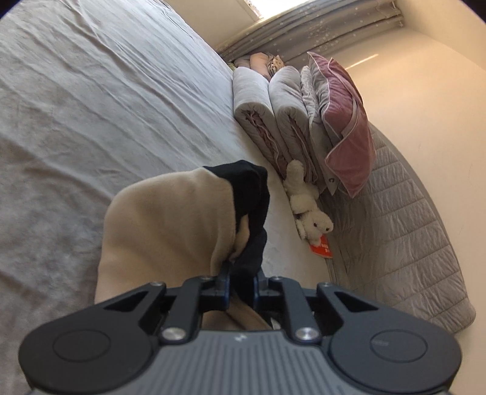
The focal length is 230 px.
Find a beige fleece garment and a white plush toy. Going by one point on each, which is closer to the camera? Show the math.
Beige fleece garment: pixel (155, 238), depth ≈ 15.7 cm
White plush toy: pixel (313, 222), depth ≈ 80.9 cm
Compare the depths: 15.7 < 80.9
Answer: beige fleece garment
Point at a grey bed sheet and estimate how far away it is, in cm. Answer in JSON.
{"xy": [114, 95], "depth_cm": 28.2}
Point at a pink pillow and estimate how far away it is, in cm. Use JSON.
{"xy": [351, 158], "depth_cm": 75.2}
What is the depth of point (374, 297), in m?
0.793
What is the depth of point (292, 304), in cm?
7.7
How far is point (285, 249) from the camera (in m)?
0.624
